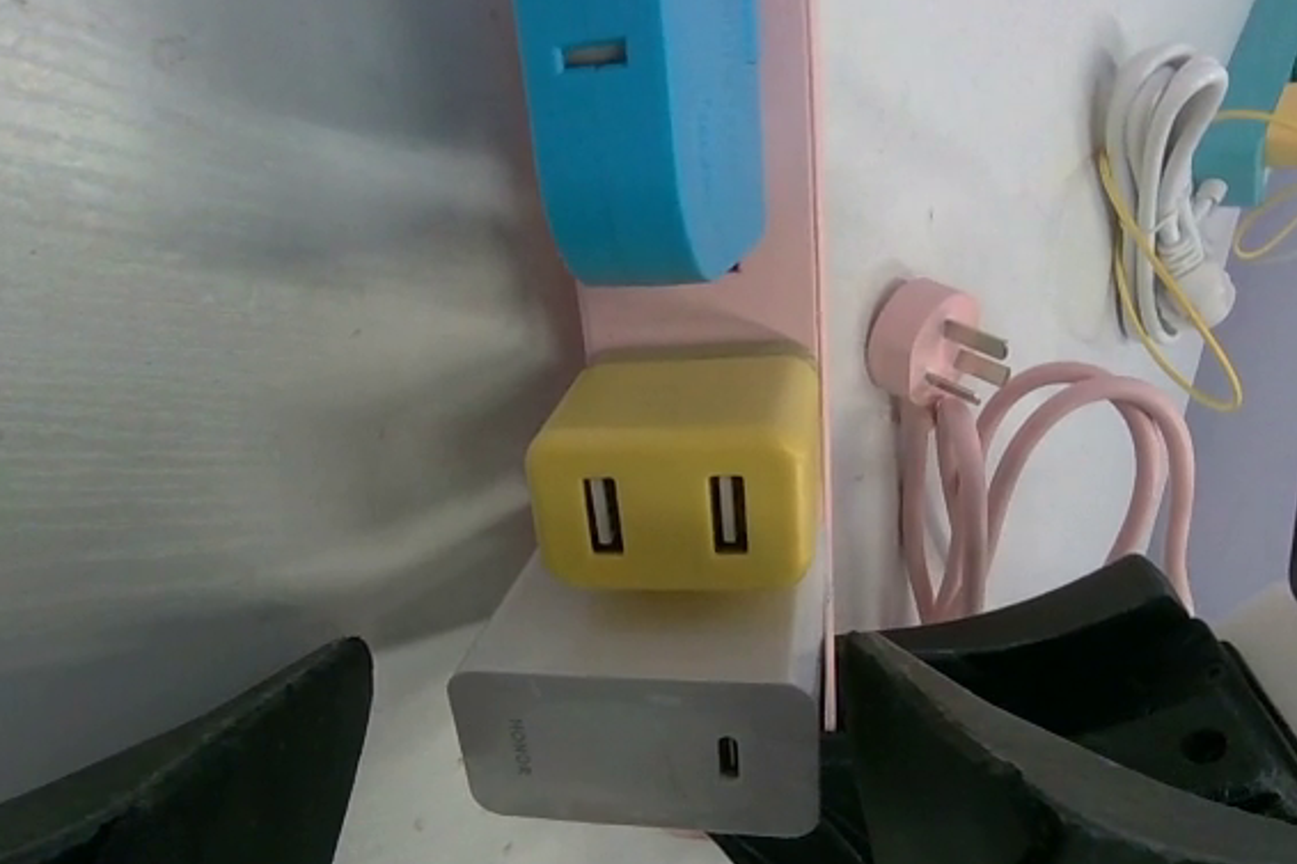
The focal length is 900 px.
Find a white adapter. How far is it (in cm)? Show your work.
Pixel: (645, 711)
Endpoints: (450, 680), (818, 696)
Span in the image = √((818 - 450)² + (696 - 680)²) = 368 px
Actual span ≈ 5.1 cm
Distance from the camera = focal length × actual span / span in the image = 900 × 5.1 / 368 = 12.5 cm
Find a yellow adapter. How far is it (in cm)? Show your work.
Pixel: (674, 461)
Endpoints: (528, 472), (819, 472)
Span in the image = 819 - 528 = 291 px
Actual span ≈ 4.0 cm
Distance from the camera = focal length × actual span / span in the image = 900 × 4.0 / 291 = 12.4 cm
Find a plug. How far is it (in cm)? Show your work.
Pixel: (924, 344)
Endpoints: (867, 342), (1004, 342)
Span in the image = 1004 - 867 = 137 px
Actual span ≈ 3.9 cm
Distance from the camera = focal length × actual span / span in the image = 900 × 3.9 / 137 = 25.6 cm
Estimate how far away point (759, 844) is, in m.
0.192
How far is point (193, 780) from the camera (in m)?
0.090
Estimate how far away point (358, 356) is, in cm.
14.6
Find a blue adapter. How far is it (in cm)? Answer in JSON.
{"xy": [638, 35], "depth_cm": 9.4}
